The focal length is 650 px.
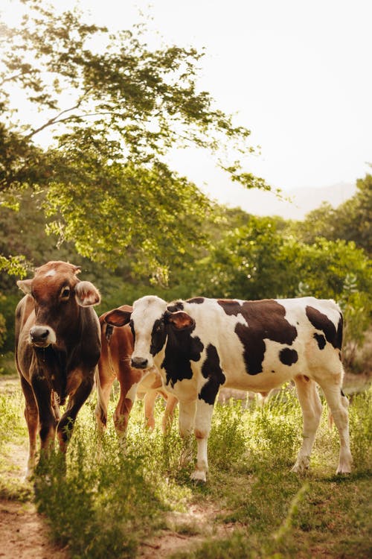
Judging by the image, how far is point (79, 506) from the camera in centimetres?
488

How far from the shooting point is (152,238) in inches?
472

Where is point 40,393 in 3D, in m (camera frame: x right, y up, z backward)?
(-1.45, -1.13, -6.42)

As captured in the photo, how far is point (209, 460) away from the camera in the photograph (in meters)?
7.53

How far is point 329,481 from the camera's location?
23.1ft

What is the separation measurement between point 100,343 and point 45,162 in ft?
17.4

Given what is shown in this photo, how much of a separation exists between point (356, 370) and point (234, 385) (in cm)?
1338

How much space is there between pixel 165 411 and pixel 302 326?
2182mm

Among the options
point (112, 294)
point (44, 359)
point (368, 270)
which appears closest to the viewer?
point (44, 359)

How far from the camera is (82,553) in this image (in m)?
4.65

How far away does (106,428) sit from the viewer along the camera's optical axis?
24.6 ft

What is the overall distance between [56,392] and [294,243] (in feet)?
46.1

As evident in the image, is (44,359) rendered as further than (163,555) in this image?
Yes

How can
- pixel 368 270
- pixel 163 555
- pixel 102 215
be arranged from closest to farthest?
pixel 163 555, pixel 102 215, pixel 368 270

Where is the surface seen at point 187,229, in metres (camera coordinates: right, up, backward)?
(0.04, 0.98, -12.75)

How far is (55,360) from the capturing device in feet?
21.2

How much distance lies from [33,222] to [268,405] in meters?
13.9

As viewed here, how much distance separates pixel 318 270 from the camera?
19781mm

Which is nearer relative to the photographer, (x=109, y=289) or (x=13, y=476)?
(x=13, y=476)

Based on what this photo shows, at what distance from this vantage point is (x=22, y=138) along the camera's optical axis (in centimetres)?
1181

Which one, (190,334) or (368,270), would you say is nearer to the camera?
(190,334)

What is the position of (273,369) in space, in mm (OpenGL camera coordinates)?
(1007, -1033, -7434)

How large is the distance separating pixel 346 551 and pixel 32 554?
7.75 feet
